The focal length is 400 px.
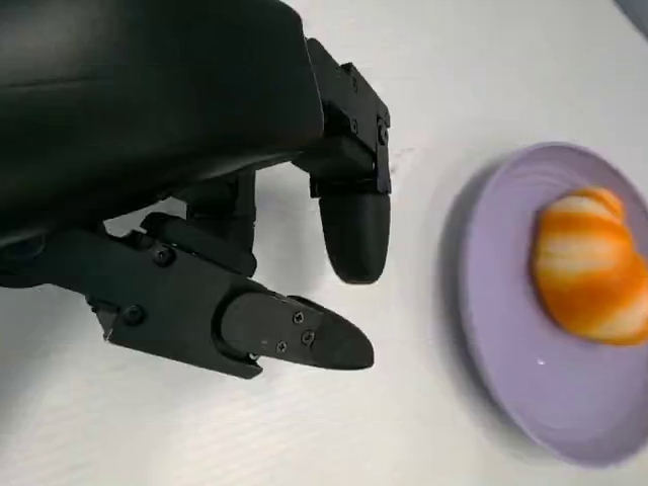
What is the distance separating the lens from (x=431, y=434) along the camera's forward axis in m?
0.223

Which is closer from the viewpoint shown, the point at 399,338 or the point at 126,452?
the point at 126,452

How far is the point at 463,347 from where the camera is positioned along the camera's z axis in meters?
0.239

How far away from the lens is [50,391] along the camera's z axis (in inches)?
6.18

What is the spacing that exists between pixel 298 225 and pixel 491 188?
0.130 metres

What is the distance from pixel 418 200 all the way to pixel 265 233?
9.7 centimetres

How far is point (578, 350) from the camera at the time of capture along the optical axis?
0.898 feet

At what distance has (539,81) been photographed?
30.3cm

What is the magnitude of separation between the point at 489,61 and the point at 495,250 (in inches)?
5.47

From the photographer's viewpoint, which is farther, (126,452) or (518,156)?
(518,156)

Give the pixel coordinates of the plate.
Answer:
[496,345]

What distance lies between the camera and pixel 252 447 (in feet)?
0.606

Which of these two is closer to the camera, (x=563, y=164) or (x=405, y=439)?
(x=405, y=439)

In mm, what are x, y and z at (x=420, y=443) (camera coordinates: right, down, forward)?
(51, 111, 220)

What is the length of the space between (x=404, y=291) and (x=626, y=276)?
12.8cm

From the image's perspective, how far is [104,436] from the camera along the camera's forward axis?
0.162 meters

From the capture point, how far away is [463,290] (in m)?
0.230

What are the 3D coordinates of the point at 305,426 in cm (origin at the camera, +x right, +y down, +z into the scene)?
(-1.2, 9.0, 19.5)
